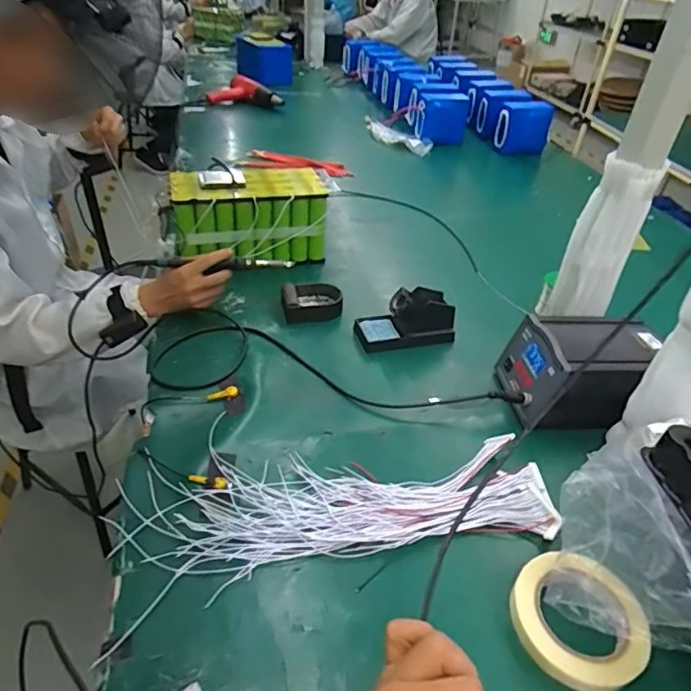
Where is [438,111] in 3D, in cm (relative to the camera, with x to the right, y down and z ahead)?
(28.5, -71.8, 158.8)

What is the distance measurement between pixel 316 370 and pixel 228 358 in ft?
0.43

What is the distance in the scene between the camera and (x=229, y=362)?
745 mm

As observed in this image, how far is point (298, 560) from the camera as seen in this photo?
20.32 inches

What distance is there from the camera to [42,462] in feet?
4.25

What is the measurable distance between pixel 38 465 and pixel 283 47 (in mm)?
1834

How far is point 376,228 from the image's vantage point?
3.823 feet

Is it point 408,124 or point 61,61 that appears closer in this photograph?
point 61,61

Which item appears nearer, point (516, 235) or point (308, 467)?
point (308, 467)

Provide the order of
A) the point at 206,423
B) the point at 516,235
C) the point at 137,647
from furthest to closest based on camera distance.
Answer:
the point at 516,235
the point at 206,423
the point at 137,647

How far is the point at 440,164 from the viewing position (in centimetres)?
170.0

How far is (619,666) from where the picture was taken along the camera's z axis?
1.459ft

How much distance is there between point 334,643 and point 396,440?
0.815 feet

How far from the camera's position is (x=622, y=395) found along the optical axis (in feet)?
2.09

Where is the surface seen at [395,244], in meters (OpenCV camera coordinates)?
(0.105, -0.214, 1.094)

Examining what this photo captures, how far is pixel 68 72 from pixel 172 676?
74.6cm

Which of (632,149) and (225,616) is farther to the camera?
(632,149)

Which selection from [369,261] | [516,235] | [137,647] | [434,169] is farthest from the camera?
[516,235]

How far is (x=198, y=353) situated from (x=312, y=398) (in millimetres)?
191

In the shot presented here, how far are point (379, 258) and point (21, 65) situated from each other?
0.65 metres

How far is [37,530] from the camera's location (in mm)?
1311

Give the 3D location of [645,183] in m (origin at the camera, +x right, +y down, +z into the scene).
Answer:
(0.362, -0.195, 0.623)

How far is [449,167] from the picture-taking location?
67.04 inches
